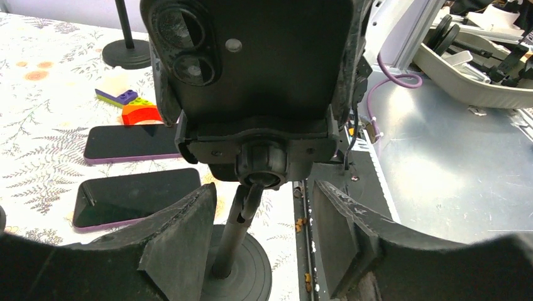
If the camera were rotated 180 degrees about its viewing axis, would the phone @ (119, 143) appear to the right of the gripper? Yes
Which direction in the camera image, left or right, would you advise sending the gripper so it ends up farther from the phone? Right
